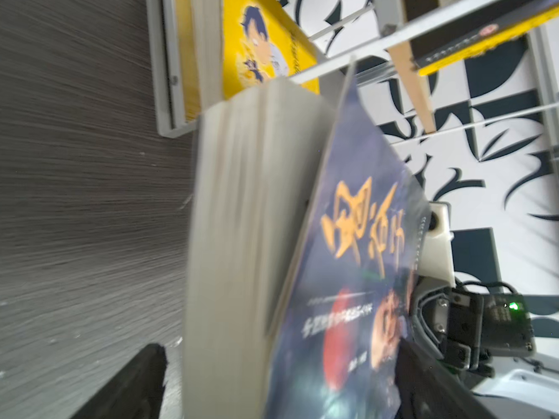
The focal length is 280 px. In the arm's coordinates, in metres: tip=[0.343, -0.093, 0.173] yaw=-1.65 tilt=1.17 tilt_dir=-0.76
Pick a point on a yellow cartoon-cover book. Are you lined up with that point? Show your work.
Yellow cartoon-cover book: pixel (270, 49)
Going straight down, the gripper lands at: (70, 336)
Offset right in the image ≈ 0.101 m
Offset up in the image ≈ 0.258 m
Image right, in the arm's axes = (cos(yaw), sin(yaw)) = (cos(-1.65), sin(-1.65)) = (-0.079, -0.997)
Image up, in the arm's axes = (-sin(yaw), cos(yaw)) = (0.997, -0.079)
Move = offset right × image right + offset up × image up = 0.101 × (-0.079, -0.997) + 0.258 × (0.997, -0.079) = (0.249, -0.121) m
Goal = tip + move = (0.343, -0.093) + (0.249, -0.121) = (0.592, -0.214) m
Distance to move = √(0.249² + (-0.121)²) = 0.277 m
Lined up (within 0.02 m)? 0.277 ≥ 0.02, so no
